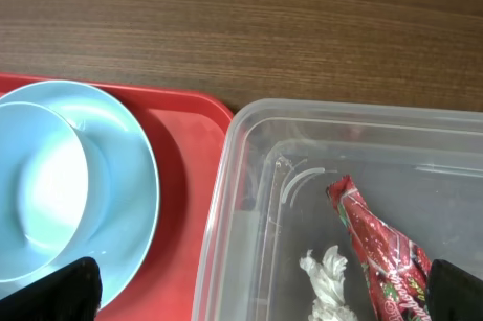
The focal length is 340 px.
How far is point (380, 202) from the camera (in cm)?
23.5
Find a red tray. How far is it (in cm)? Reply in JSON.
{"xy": [183, 116], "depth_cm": 26.6}
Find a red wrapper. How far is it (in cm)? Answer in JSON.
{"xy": [393, 257], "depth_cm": 21.4}
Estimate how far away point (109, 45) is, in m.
0.290
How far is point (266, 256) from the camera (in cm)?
24.0
